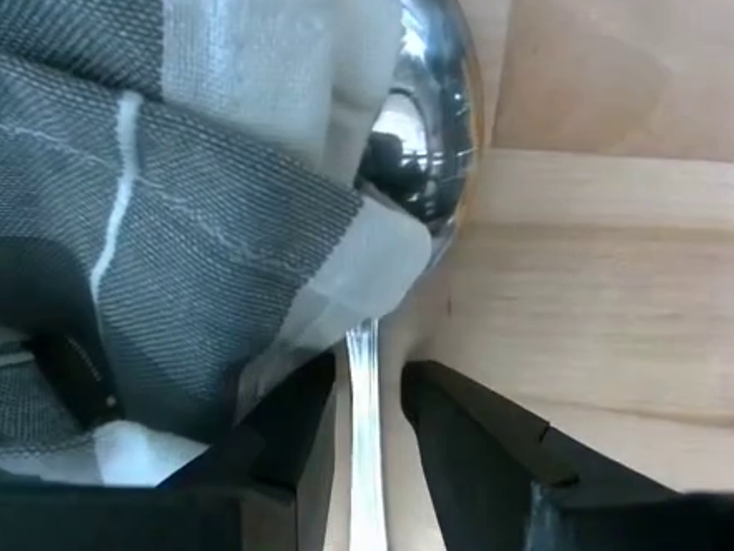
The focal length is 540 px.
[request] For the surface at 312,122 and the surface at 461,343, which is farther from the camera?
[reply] surface at 461,343
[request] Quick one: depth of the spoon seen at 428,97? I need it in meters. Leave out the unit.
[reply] 0.085
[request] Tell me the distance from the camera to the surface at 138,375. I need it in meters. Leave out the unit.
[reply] 0.086
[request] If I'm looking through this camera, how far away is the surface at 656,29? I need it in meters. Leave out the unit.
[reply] 0.087
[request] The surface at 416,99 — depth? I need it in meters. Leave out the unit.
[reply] 0.085
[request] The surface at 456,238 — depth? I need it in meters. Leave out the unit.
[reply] 0.098
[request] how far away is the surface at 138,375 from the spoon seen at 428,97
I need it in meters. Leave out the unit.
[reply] 0.065
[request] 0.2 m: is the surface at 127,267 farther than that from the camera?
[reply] No
